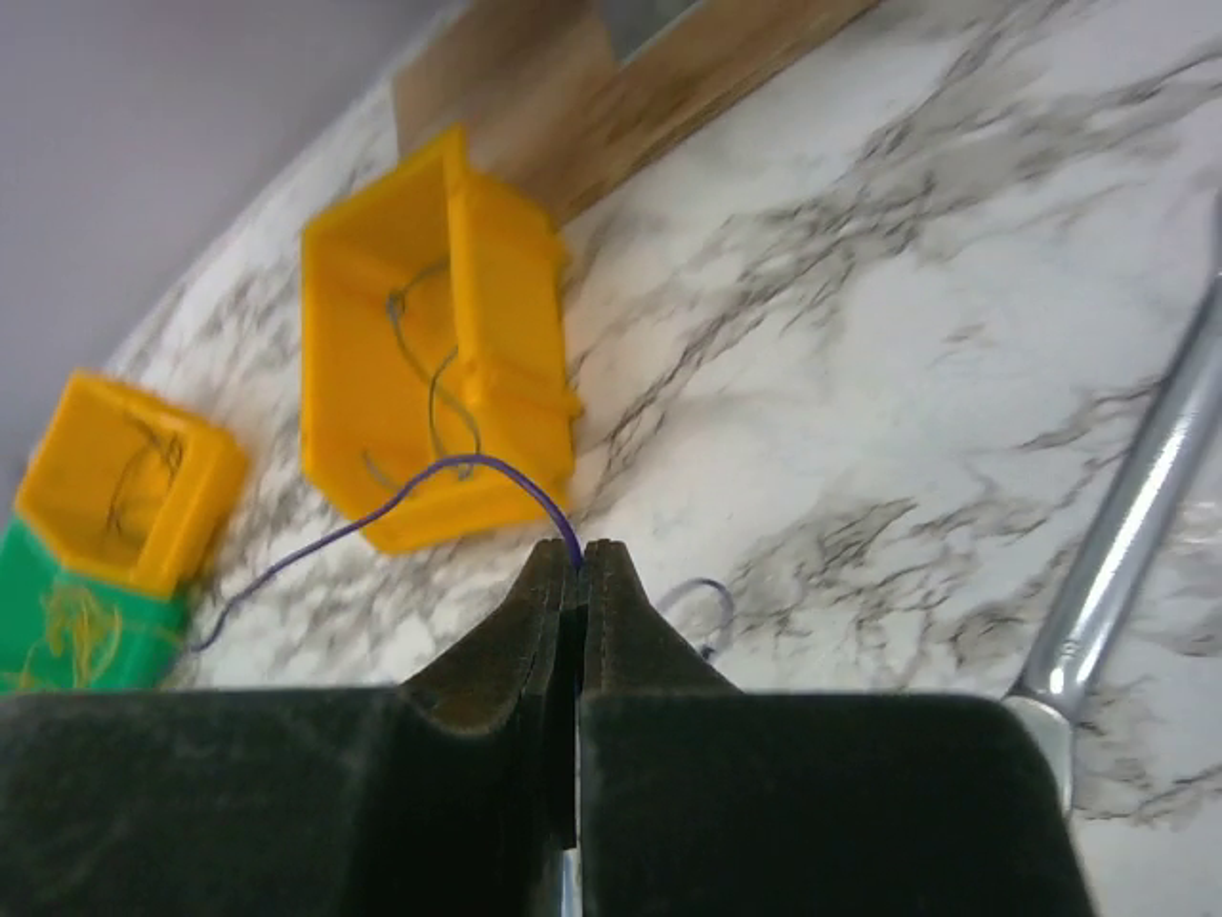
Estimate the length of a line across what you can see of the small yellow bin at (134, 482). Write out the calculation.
True size ≈ 12.5 cm
Edge pixels: (90, 576), (168, 406)
Apparent size = √((168 − 90)² + (576 − 406)²) = 187 px
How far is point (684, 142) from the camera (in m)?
0.389
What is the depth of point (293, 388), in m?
0.543
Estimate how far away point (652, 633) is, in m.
0.095
